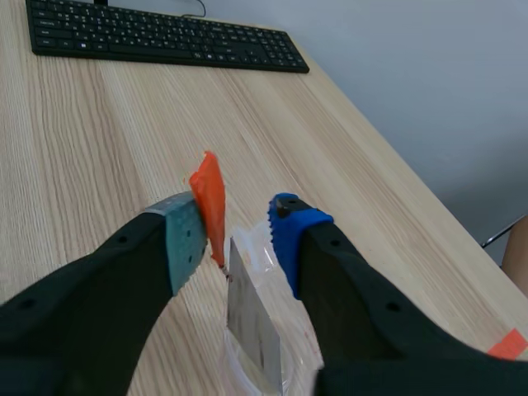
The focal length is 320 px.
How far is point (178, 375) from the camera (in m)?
0.23
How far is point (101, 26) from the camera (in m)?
0.43
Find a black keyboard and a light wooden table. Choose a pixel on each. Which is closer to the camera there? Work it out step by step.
Black keyboard: pixel (165, 37), depth ≈ 46.9 cm
Light wooden table: pixel (99, 140), depth ≈ 33.1 cm
Depths: 33.1 < 46.9
Answer: light wooden table
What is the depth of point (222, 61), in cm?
49.1
